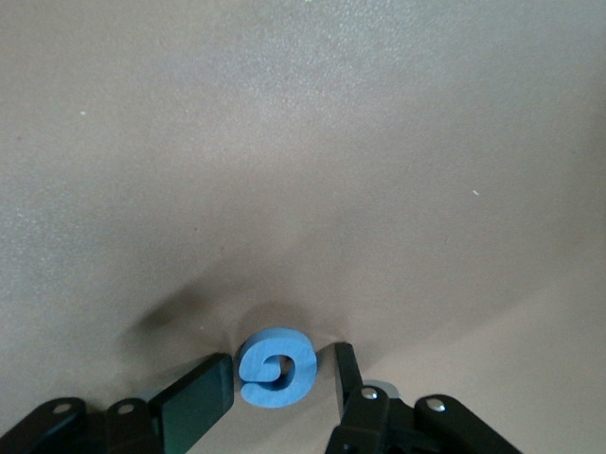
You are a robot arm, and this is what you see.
> Work out how far point 585,205 is from the camera's viewpoint.
Relative to the camera, point 585,205 sits at a depth of 164 millimetres.
> Find the depth of point 347,228.
The camera sees point 347,228 at a depth of 144 millimetres.
> Looking at this photo, what's the depth of the blue curled letter @ 276,366?
Looking through the camera, the blue curled letter @ 276,366 is about 146 millimetres away.
> How far back from the lens is point 500,390?
In camera coordinates, point 500,390 has a depth of 179 millimetres.
> How long would a straight line from point 585,205 to the blue curled letter @ 276,366 be?
A straight line from point 585,205 to the blue curled letter @ 276,366 would be 154 millimetres long.
> Measure how far point 574,280 and point 591,33 are from each other.
Measured point to point, point 574,280 and point 591,33 are 107 millimetres apart.
> What's the straight distance from point 347,228 over to point 62,202?
Straight-line distance, point 347,228 to point 62,202: 101 millimetres.
> How far off is point 54,367 from whoever took this picture?
Measured from the camera, point 54,367 is 134 millimetres away.
